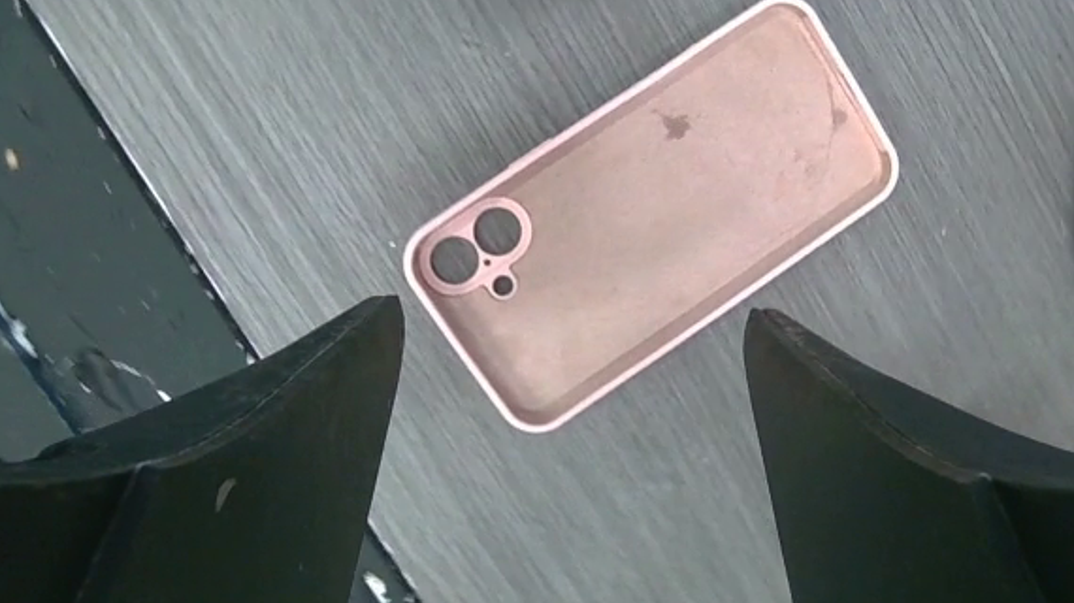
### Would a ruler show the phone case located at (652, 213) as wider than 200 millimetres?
No

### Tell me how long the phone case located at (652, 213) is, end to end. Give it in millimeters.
166

